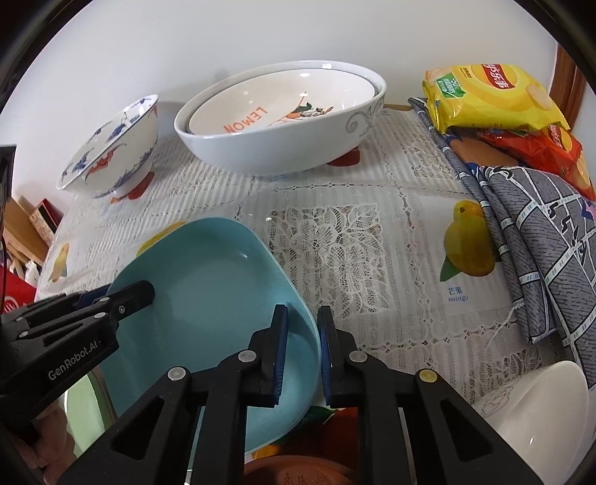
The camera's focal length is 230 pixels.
With the point at (499, 278) set to zero depth, the point at (206, 209) sits at 6.1 cm.
With the point at (132, 251) set to zero depth, the point at (108, 230) sits at 2.6 cm.
With the point at (396, 253) set to zero depth, the point at (287, 59) sits at 7.3 cm.
Between the point at (499, 278) and the point at (287, 59), the distance is 33.1 cm.
The camera's distance to the point at (343, 337) comes out to 8.9 cm.
The distance separating the point at (343, 337) and the point at (132, 251) is roughly 20.0 cm.
